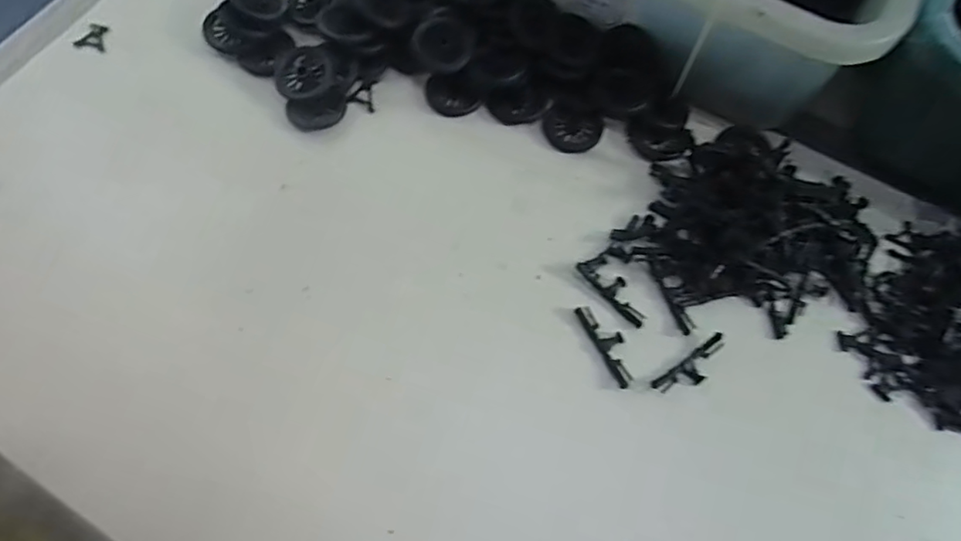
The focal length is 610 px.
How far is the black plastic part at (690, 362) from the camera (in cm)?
33.0
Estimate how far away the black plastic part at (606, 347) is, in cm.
33.6
